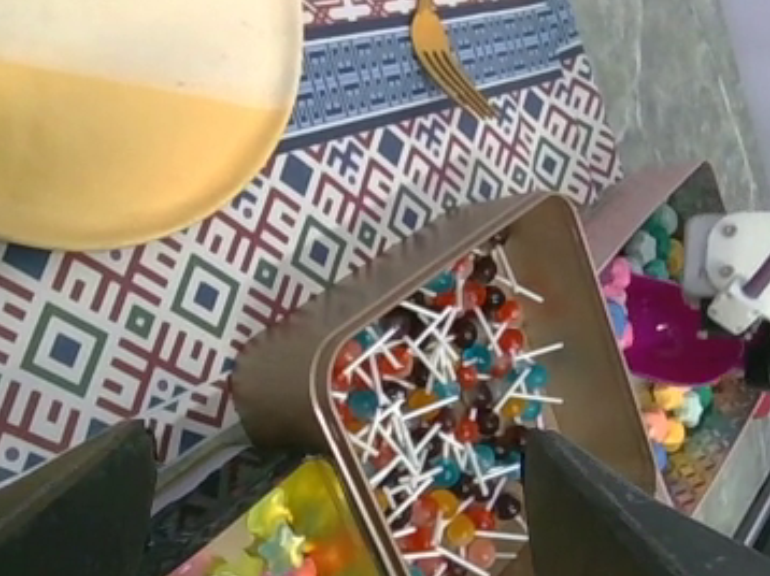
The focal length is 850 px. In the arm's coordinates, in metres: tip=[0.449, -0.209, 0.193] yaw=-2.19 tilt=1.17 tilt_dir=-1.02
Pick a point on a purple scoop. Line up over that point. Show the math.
Purple scoop: at (678, 349)
Going straight down, the gripper lands at: (5, 444)
Offset right in the picture ≈ 0.350 m
Offset up in the picture ≈ 0.058 m
Picture right, in the arm's axes = (cos(yaw), sin(yaw)) = (cos(-2.19), sin(-2.19)) = (-0.580, -0.814)
Picture up, in the arm's axes = (-sin(yaw), cos(yaw)) = (0.814, -0.580)
Move = offset right × picture right + offset up × picture up = 0.350 × (-0.580, -0.814) + 0.058 × (0.814, -0.580) = (-0.156, -0.319) m
Target = tip + move = (0.449, -0.209) + (-0.156, -0.319) = (0.293, -0.528) m
Length of the move = √((-0.156)² + (-0.319)²) = 0.355 m
Lined up already (within 0.02 m)? 0.355 ≥ 0.02, so no
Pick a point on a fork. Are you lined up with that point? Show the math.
Fork: at (433, 50)
Going straight down, the gripper lands at: (5, 444)
Offset right in the picture ≈ 0.196 m
Offset up in the picture ≈ 0.201 m
Picture right, in the arm's axes = (cos(yaw), sin(yaw)) = (cos(-2.19), sin(-2.19)) = (-0.580, -0.814)
Picture up, in the arm's axes = (-sin(yaw), cos(yaw)) = (0.814, -0.580)
Move = offset right × picture right + offset up × picture up = 0.196 × (-0.580, -0.814) + 0.201 × (0.814, -0.580) = (0.050, -0.276) m
Target = tip + move = (0.449, -0.209) + (0.050, -0.276) = (0.499, -0.485) m
Length of the move = √(0.050² + (-0.276)²) = 0.280 m
Lined up (within 0.02 m)? 0.280 ≥ 0.02, so no
